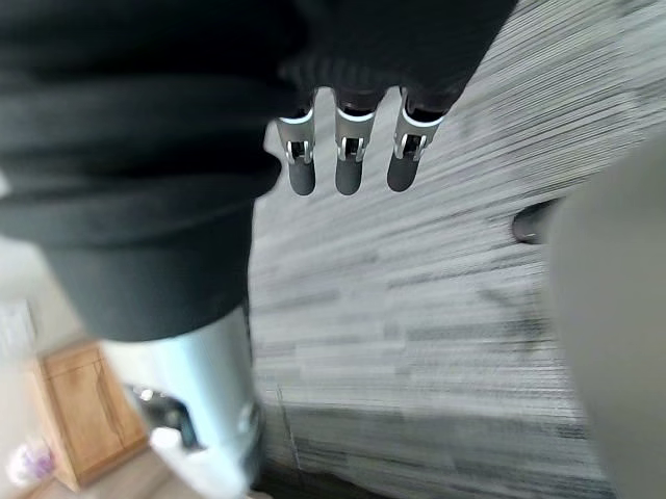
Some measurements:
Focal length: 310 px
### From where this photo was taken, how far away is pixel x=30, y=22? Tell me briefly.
The camera sees pixel x=30, y=22 at a depth of 3.5 cm.

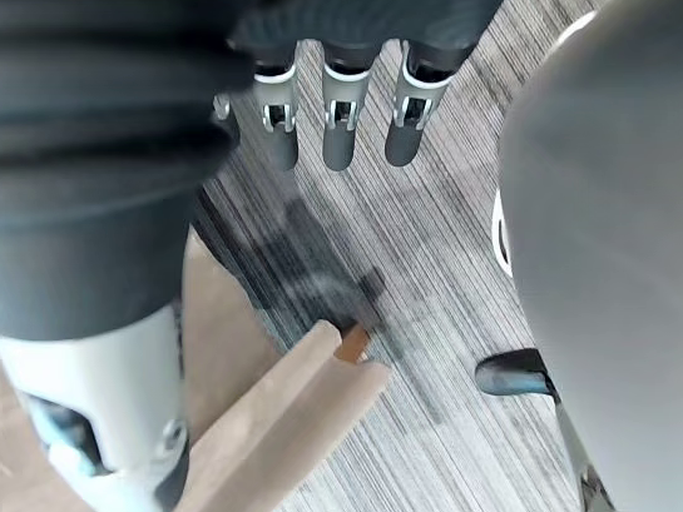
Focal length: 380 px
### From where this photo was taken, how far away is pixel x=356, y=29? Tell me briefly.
The camera sees pixel x=356, y=29 at a depth of 7.3 cm.

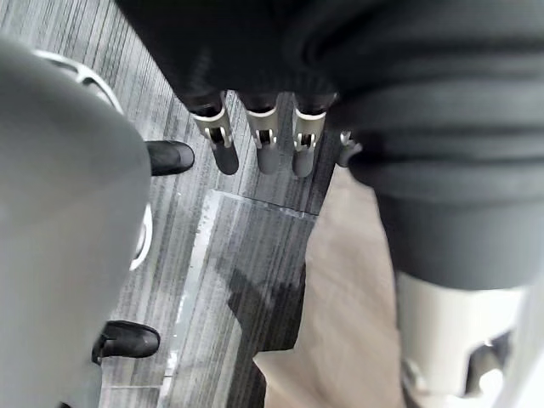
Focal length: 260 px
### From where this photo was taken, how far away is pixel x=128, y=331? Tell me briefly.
The camera sees pixel x=128, y=331 at a depth of 54.3 cm.

